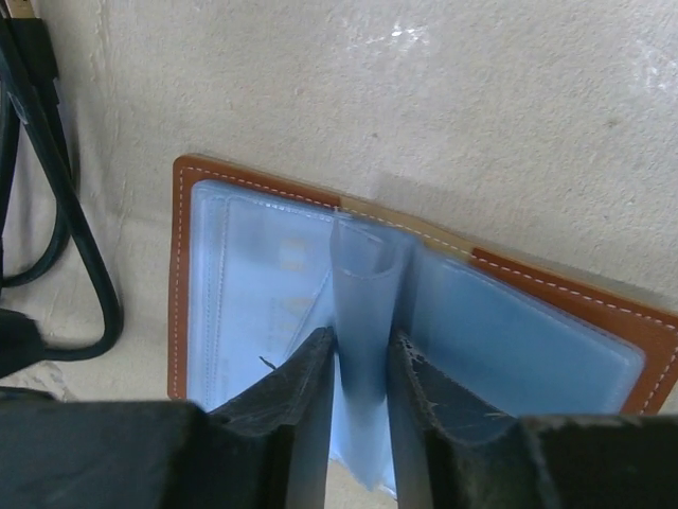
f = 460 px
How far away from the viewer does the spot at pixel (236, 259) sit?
About 156 millimeters
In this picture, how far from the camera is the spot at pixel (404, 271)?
About 133 millimeters
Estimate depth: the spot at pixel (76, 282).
About 203 millimeters
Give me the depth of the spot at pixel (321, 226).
About 138 millimeters
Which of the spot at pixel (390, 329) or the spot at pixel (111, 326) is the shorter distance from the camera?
The spot at pixel (390, 329)
